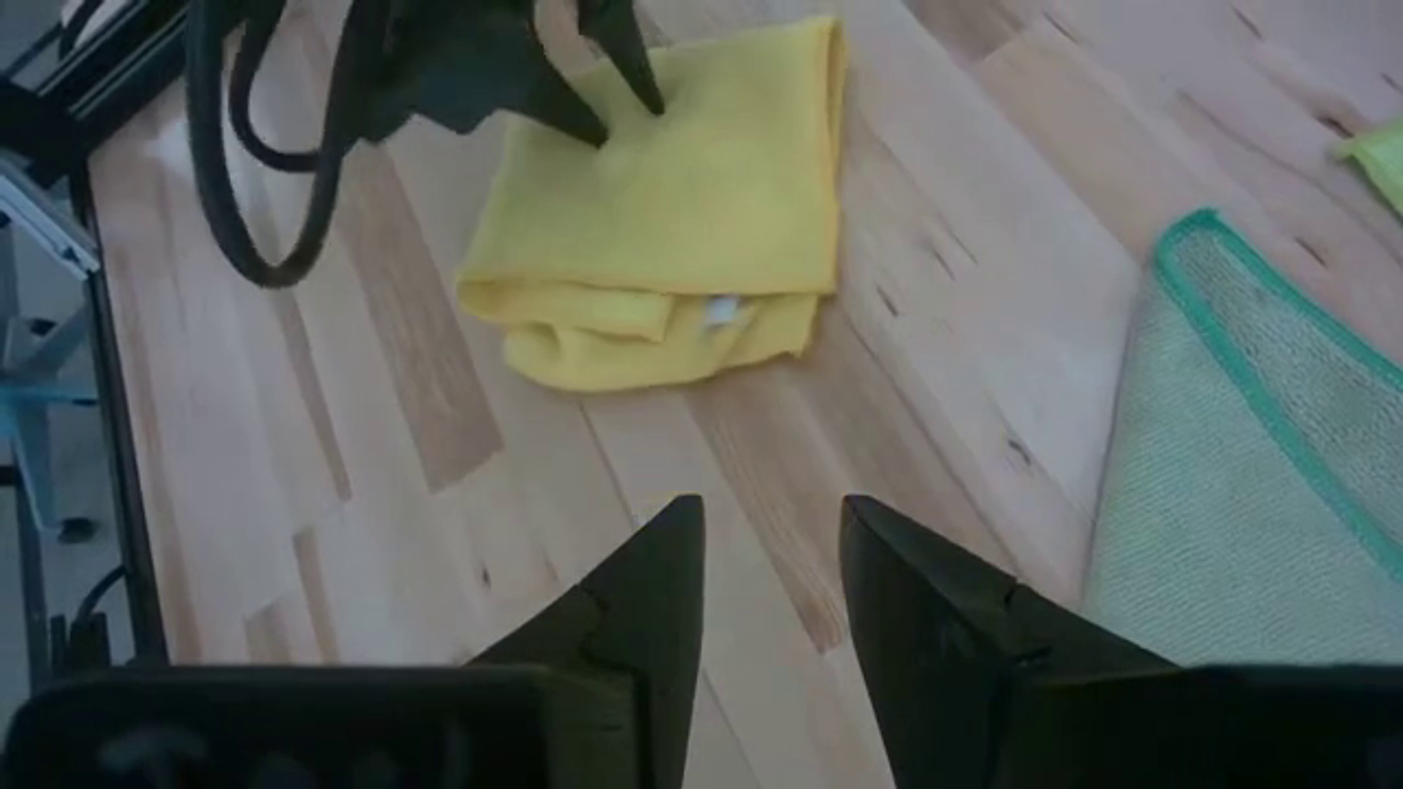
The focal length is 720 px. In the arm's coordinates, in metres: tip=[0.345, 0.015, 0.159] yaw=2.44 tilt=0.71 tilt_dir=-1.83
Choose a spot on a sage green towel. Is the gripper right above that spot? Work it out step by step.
Sage green towel: pixel (1250, 518)
Where the gripper would land: (893, 568)
Error right in the picture: about 0.115 m
Error up in the picture: about 0.014 m
Picture right, in the arm's axes = (cos(yaw), sin(yaw)) = (cos(2.44), sin(2.44)) = (-0.764, 0.645)
Picture up, in the arm's axes = (-sin(yaw), cos(yaw)) = (-0.645, -0.764)
Move = error right * picture right + error up * picture up = 0.115 * (-0.764, 0.645) + 0.014 * (-0.645, -0.764) = (-0.097, 0.063) m
Target = tip + move = (0.345, 0.015) + (-0.097, 0.063) = (0.248, 0.078) m
Distance to move = sqrt((-0.097)^2 + 0.063^2) = 0.116 m
Lined up (within 0.02 m)? 0.116 >= 0.02, so no
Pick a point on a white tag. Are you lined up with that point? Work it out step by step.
White tag: pixel (724, 305)
Where the gripper would land: (893, 568)
Error right in the picture: about -0.062 m
Error up in the picture: about 0.109 m
Picture right, in the arm's axes = (cos(yaw), sin(yaw)) = (cos(2.44), sin(2.44)) = (-0.764, 0.645)
Picture up, in the arm's axes = (-sin(yaw), cos(yaw)) = (-0.645, -0.764)
Move = error right * picture right + error up * picture up = -0.062 * (-0.764, 0.645) + 0.109 * (-0.645, -0.764) = (-0.023, -0.123) m
Target = tip + move = (0.345, 0.015) + (-0.023, -0.123) = (0.322, -0.108) m
Distance to move = sqrt((-0.023)^2 + (-0.123)^2) = 0.125 m
Lined up (within 0.02 m)? 0.125 >= 0.02, so no
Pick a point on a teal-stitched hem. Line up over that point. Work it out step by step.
Teal-stitched hem: pixel (1200, 222)
Where the gripper would land: (893, 568)
Error right in the picture: about 0.116 m
Error up in the picture: about 0.119 m
Picture right, in the arm's axes = (cos(yaw), sin(yaw)) = (cos(2.44), sin(2.44)) = (-0.764, 0.645)
Picture up, in the arm's axes = (-sin(yaw), cos(yaw)) = (-0.645, -0.764)
Move = error right * picture right + error up * picture up = 0.116 * (-0.764, 0.645) + 0.119 * (-0.645, -0.764) = (-0.165, -0.016) m
Target = tip + move = (0.345, 0.015) + (-0.165, -0.016) = (0.180, -0.001) m
Distance to move = sqrt((-0.165)^2 + (-0.016)^2) = 0.166 m
Lined up already (within 0.02 m)? 0.166 >= 0.02, so no
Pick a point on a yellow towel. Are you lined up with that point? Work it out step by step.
Yellow towel: pixel (680, 218)
Where the gripper would land: (893, 568)
Error right in the picture: about -0.080 m
Error up in the picture: about 0.151 m
Picture right, in the arm's axes = (cos(yaw), sin(yaw)) = (cos(2.44), sin(2.44)) = (-0.764, 0.645)
Picture up, in the arm's axes = (-sin(yaw), cos(yaw)) = (-0.645, -0.764)
Move = error right * picture right + error up * picture up = -0.080 * (-0.764, 0.645) + 0.151 * (-0.645, -0.764) = (-0.036, -0.167) m
Target = tip + move = (0.345, 0.015) + (-0.036, -0.167) = (0.309, -0.152) m
Distance to move = sqrt((-0.036)^2 + (-0.167)^2) = 0.171 m
Lined up (within 0.02 m)? 0.171 >= 0.02, so no
